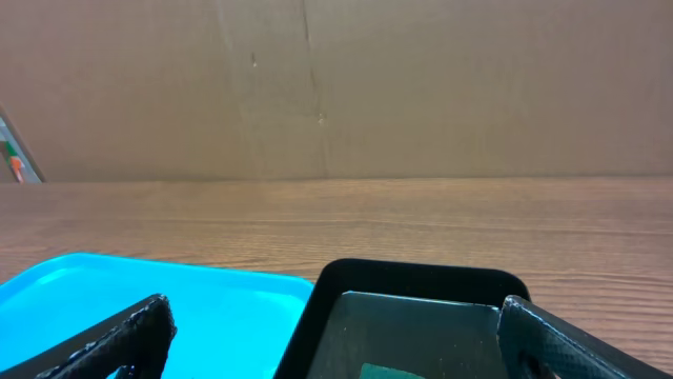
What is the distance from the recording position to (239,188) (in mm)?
671

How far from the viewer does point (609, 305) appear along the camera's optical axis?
31.7cm

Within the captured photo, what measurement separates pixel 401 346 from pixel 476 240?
19.6 cm

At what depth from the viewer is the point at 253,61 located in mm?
591

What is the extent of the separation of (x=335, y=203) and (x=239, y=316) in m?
0.261

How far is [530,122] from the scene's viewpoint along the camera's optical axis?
536 mm

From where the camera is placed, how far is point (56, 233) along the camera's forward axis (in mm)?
579

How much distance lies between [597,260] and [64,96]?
97.3 centimetres

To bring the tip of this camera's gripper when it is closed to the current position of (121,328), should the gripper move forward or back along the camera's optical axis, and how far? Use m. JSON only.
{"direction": "back", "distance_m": 0.021}

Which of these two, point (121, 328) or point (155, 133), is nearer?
point (121, 328)

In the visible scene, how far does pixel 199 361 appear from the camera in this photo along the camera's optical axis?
0.307m

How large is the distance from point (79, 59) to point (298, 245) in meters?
0.599

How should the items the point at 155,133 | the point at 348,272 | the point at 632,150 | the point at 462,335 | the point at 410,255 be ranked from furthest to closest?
the point at 155,133, the point at 632,150, the point at 410,255, the point at 348,272, the point at 462,335

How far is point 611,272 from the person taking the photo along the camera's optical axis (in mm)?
356

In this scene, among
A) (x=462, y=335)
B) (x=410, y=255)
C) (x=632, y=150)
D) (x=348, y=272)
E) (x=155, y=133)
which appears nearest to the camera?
(x=462, y=335)

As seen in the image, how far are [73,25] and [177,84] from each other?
22.3 cm

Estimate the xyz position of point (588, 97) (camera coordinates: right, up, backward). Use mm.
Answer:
(379, 135, -502)

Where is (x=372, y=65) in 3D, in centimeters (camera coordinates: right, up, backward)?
(6.3, 19.7, -55.0)

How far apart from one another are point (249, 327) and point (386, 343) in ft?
0.445

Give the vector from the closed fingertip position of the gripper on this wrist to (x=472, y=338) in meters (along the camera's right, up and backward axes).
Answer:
(0.123, -0.097, -0.204)

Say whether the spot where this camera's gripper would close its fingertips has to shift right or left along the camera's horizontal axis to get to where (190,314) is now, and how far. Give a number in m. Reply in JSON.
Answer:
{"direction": "left", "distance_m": 0.153}

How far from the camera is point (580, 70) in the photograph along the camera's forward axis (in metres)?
0.488

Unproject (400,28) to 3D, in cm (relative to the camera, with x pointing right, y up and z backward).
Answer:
(10.1, 24.2, -51.7)

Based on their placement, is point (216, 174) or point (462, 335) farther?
point (216, 174)

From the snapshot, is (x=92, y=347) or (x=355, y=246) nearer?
(x=92, y=347)

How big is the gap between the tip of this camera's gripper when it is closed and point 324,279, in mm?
254

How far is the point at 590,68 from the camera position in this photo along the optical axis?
48.5 cm
